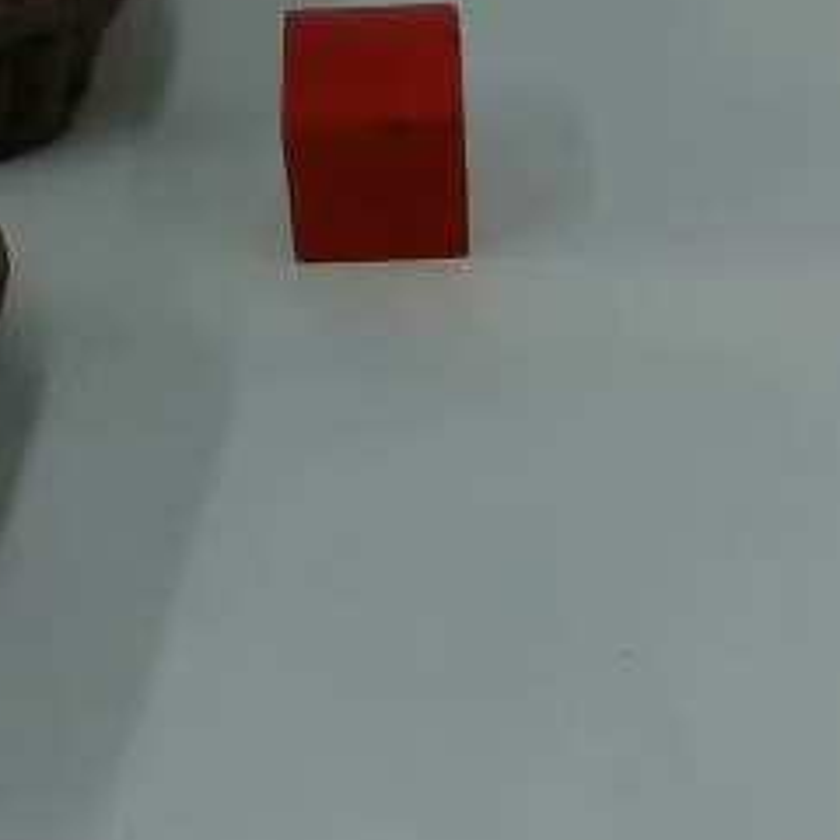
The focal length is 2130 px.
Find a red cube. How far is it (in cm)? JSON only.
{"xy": [379, 138], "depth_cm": 55.8}
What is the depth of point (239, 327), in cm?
57.9
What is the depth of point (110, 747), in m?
0.489
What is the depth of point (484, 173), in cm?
61.4
